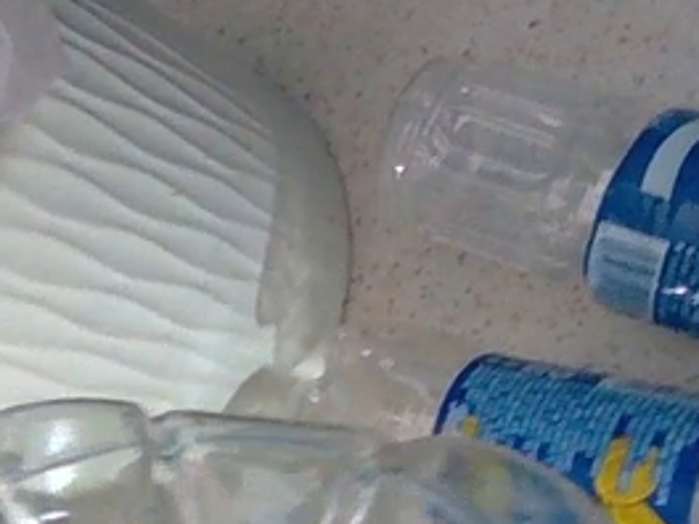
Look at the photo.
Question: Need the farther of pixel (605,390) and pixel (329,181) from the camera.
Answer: pixel (329,181)

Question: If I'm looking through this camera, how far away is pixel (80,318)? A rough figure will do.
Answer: 322 mm

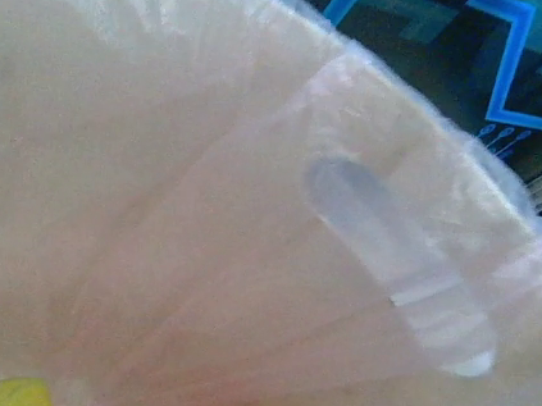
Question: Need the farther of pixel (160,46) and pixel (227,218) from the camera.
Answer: pixel (227,218)

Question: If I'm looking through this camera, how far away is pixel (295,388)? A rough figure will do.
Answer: 208 mm

